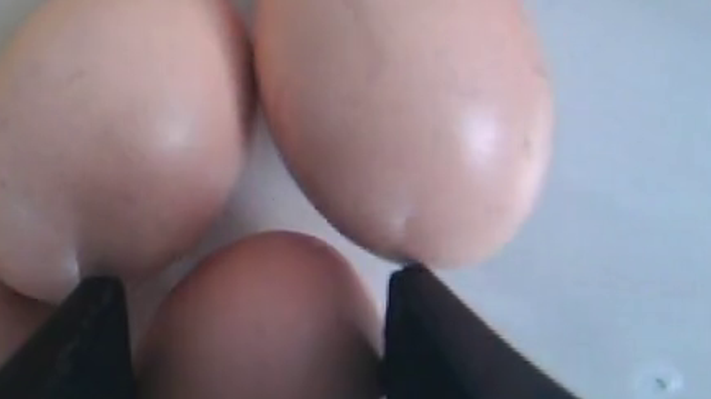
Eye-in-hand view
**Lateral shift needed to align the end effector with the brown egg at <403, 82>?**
Right 1.9 centimeters

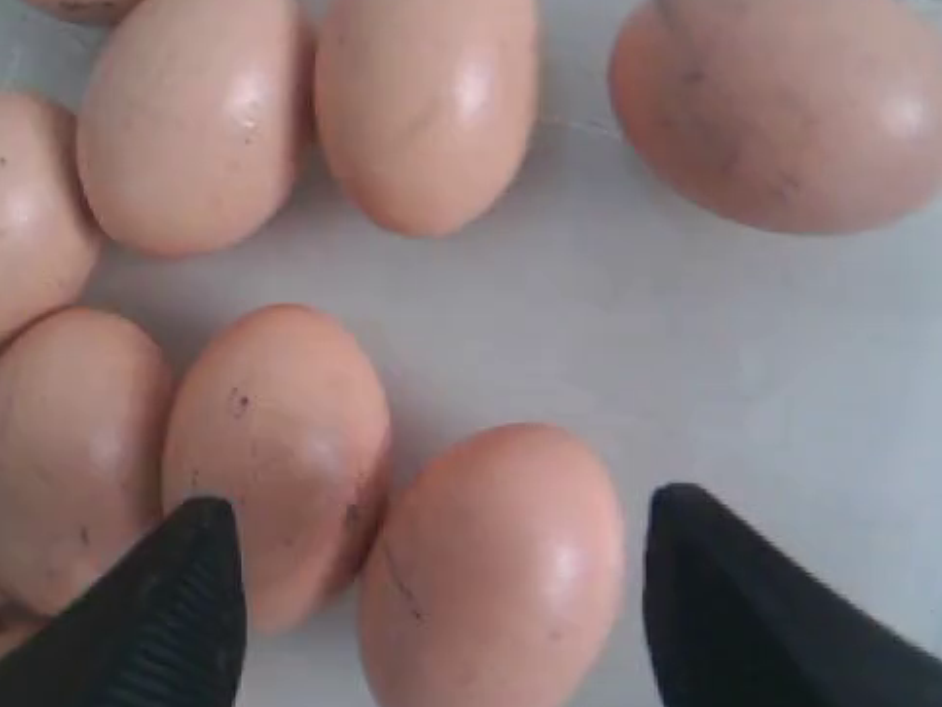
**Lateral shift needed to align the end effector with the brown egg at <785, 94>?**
Right 5.3 centimeters

